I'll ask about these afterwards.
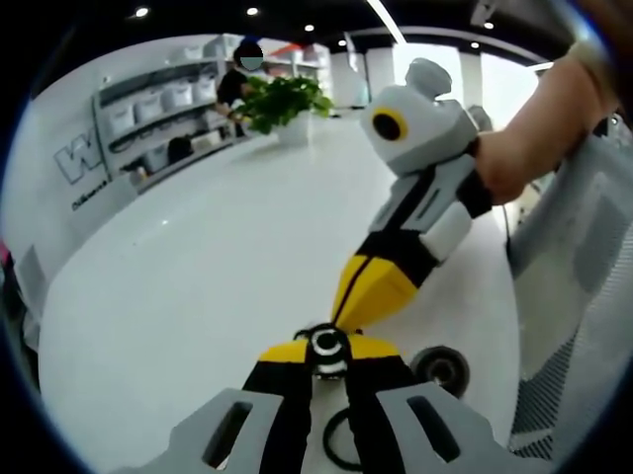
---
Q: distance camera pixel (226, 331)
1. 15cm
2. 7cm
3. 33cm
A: 1
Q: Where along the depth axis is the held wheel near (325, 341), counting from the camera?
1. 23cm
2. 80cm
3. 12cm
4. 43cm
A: 3
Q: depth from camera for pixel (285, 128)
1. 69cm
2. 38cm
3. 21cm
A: 1
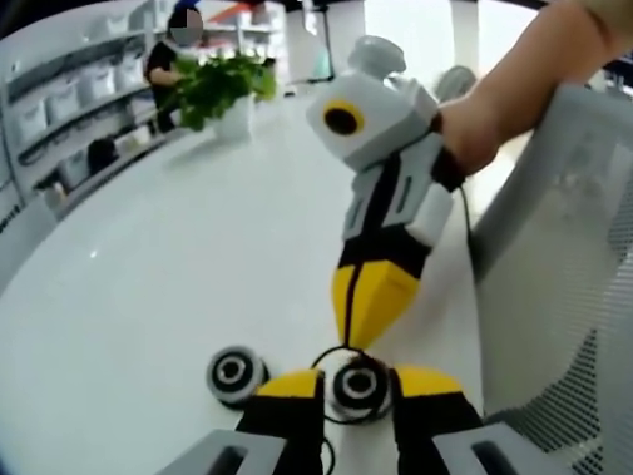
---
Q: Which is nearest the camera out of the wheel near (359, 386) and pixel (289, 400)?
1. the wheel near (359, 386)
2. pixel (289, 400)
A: 2
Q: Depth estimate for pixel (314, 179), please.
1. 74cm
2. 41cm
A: 2
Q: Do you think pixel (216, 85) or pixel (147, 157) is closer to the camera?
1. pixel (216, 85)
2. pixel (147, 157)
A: 1
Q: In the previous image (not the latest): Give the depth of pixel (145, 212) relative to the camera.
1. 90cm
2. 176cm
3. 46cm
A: 3
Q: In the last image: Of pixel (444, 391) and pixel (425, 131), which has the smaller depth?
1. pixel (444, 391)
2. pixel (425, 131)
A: 1
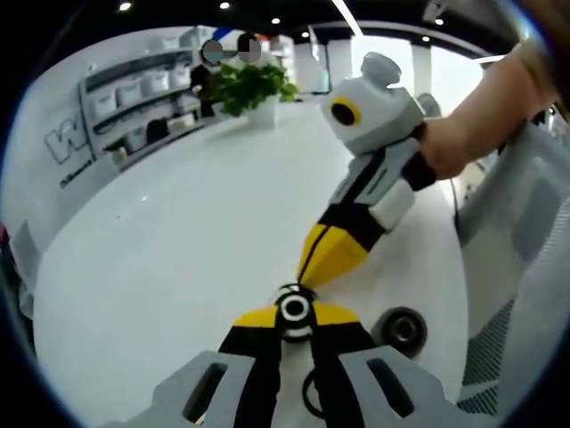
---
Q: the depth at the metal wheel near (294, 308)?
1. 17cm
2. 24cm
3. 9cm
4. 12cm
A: 4
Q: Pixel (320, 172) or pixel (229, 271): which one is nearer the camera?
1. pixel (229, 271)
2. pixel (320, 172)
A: 1
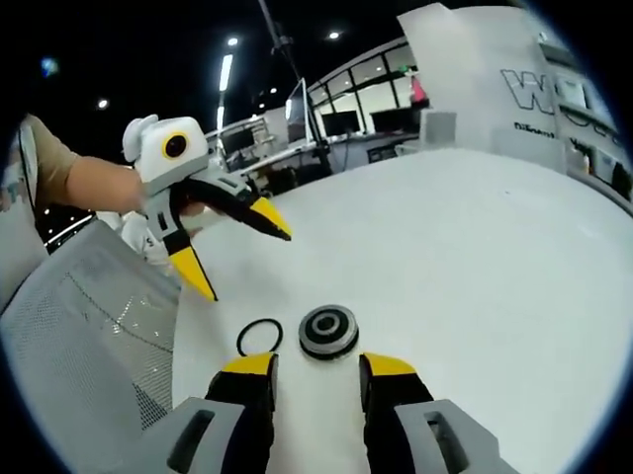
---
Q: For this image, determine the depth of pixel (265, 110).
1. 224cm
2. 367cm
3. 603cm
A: 2
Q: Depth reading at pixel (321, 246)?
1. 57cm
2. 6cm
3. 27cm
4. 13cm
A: 3
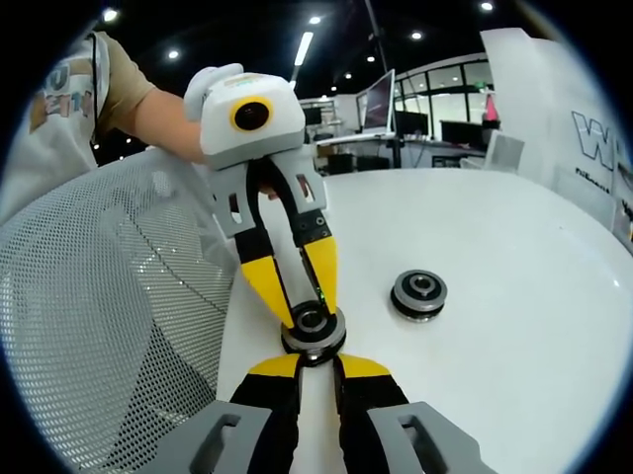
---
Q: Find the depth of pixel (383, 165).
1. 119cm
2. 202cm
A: 2
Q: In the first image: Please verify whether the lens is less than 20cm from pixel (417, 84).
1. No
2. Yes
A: 2
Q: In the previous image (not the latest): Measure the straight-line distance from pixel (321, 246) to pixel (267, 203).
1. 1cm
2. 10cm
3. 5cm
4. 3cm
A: 2
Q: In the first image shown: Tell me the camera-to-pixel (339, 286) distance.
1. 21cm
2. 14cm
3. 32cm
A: 2
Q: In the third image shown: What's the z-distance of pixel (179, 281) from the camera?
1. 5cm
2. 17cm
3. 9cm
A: 2
